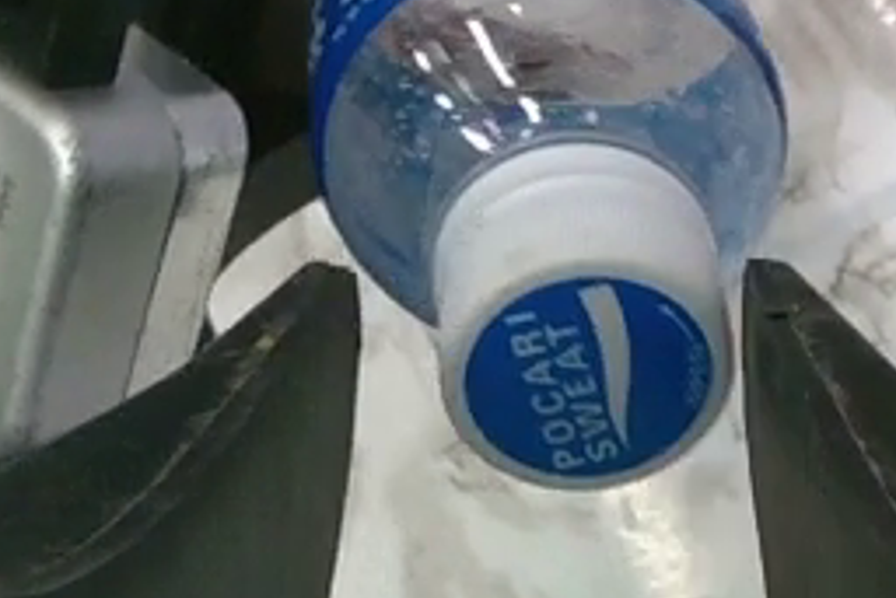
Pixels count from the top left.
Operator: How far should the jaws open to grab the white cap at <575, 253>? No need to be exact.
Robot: Something like 3 centimetres.
